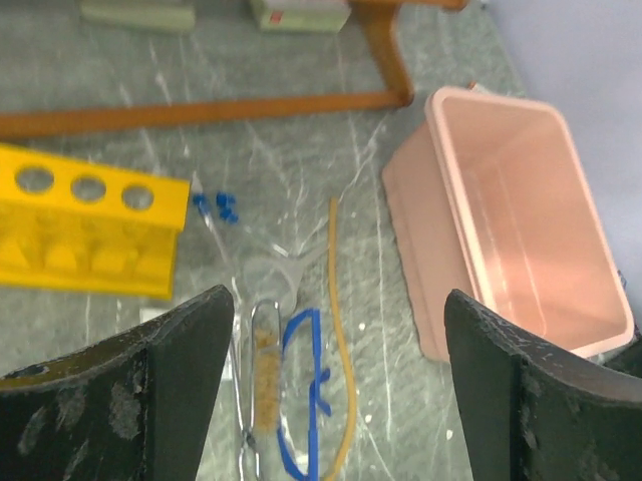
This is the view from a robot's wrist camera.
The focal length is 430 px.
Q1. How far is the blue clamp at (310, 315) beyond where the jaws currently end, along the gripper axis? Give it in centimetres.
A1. approximately 12.5cm

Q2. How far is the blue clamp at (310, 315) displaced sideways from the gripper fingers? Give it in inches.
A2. 1.5in left

